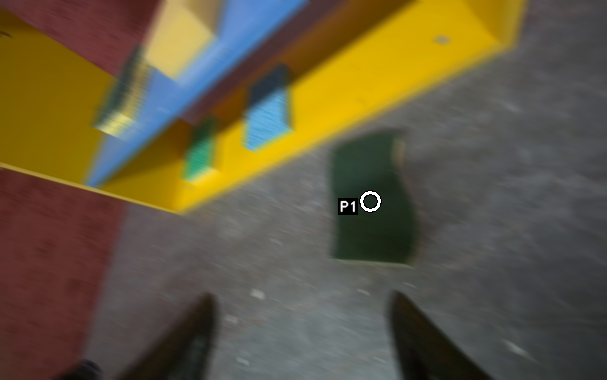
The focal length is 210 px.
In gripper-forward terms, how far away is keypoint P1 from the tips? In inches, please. 4
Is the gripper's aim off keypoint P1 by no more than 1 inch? no
